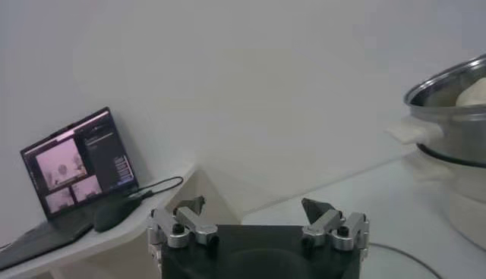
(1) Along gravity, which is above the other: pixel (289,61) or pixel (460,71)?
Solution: It's pixel (289,61).
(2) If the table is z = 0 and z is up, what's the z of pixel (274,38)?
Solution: It's 42.2 cm up.
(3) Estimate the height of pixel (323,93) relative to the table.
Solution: It's 24.2 cm up.
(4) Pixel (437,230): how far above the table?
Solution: It's 0.0 cm up.
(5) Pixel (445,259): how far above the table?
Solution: It's 0.0 cm up.
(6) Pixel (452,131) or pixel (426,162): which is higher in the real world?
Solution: Pixel (452,131) is higher.
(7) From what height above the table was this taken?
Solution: The camera is at 34.1 cm.
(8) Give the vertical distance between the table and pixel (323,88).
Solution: It's 25.6 cm up.
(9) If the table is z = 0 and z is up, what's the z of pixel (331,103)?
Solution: Its height is 21.1 cm.
